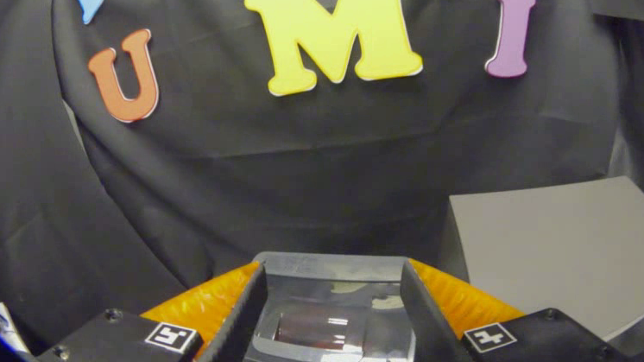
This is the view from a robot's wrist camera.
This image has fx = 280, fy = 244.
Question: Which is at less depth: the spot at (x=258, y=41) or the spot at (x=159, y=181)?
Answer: The spot at (x=258, y=41)

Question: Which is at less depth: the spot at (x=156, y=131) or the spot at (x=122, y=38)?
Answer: The spot at (x=122, y=38)

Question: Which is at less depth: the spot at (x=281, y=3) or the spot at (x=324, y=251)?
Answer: The spot at (x=281, y=3)

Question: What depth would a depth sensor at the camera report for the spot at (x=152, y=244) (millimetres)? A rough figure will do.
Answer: About 960 millimetres

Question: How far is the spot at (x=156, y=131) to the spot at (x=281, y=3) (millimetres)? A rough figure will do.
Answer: About 484 millimetres

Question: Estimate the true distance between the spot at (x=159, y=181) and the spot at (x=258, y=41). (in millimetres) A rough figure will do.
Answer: About 556 millimetres

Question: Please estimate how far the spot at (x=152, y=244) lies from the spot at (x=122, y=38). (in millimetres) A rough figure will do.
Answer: About 878 millimetres

